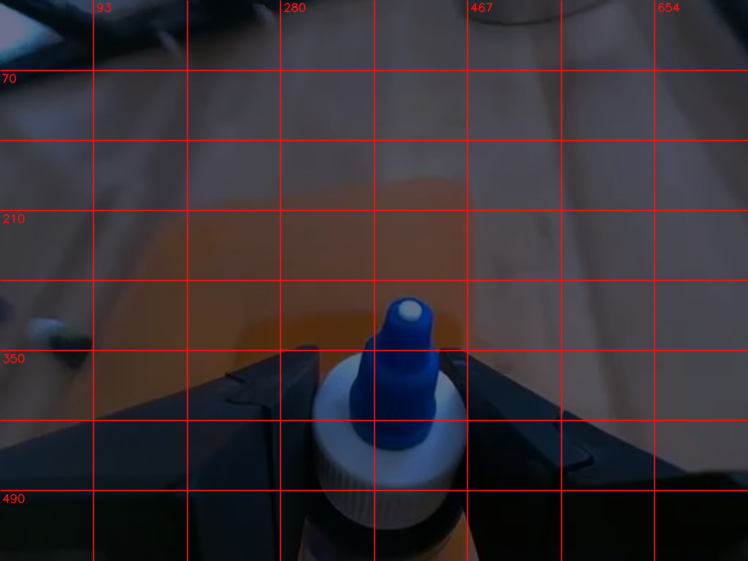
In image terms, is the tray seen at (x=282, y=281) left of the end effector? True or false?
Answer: true
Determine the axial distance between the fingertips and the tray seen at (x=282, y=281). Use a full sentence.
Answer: Measured along the approach axis, the fingertips are short of the tray seen at (x=282, y=281) by 0.149 m.
